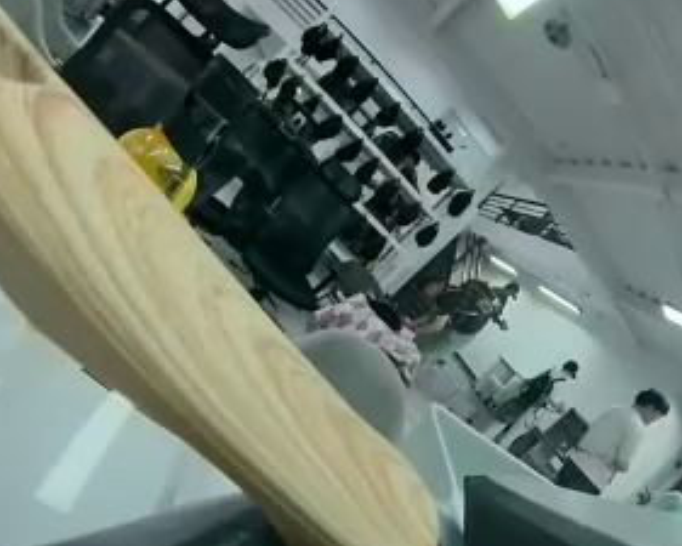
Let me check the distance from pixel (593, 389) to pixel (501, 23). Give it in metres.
4.13 meters

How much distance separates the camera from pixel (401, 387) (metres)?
0.77 meters

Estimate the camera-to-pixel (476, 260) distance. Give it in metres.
5.66 meters

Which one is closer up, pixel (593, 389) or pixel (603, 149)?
pixel (603, 149)

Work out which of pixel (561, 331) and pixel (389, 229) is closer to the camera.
pixel (389, 229)

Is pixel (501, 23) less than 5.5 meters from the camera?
yes

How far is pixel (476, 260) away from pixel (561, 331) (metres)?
1.82 meters

